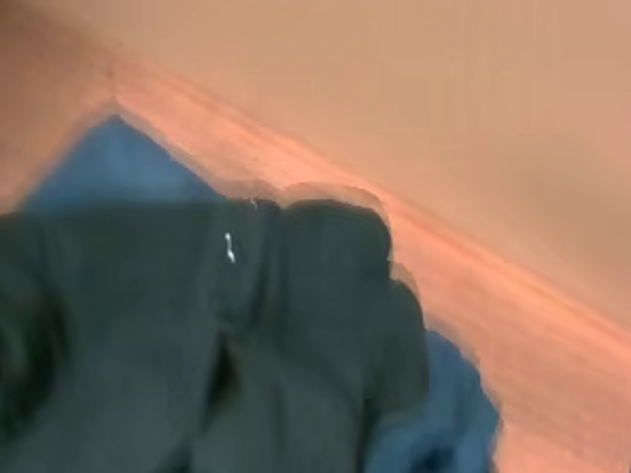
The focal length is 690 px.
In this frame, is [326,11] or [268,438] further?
[326,11]

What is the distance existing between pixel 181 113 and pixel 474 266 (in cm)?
25.3

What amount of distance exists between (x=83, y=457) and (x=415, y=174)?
30.1 cm

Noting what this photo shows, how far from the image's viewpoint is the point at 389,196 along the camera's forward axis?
52.2 cm

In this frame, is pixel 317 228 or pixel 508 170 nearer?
pixel 317 228

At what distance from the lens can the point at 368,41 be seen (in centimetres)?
42.0

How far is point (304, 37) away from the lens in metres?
0.45

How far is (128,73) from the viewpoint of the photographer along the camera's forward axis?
0.55 m

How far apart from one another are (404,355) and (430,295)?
172mm

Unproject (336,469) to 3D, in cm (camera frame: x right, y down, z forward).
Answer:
(0.8, 9.4, 27.7)

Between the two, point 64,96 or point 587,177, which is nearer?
point 587,177

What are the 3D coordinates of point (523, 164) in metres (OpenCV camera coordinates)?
(0.129, -0.045, 0.431)

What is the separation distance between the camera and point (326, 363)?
0.31m

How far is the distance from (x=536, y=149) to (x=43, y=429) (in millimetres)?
310

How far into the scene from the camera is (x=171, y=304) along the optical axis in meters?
0.31

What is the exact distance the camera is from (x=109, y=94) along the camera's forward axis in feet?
1.75

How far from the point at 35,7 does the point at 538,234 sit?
437 millimetres

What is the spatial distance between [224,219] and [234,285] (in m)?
0.04

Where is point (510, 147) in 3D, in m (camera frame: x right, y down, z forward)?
(0.120, -0.055, 0.427)

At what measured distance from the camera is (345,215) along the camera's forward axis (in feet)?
1.15

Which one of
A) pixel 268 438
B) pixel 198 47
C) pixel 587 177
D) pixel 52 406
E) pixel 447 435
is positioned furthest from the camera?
pixel 198 47

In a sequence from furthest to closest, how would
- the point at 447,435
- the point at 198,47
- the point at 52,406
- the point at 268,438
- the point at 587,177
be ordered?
the point at 198,47
the point at 587,177
the point at 447,435
the point at 52,406
the point at 268,438

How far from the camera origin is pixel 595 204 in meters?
0.43
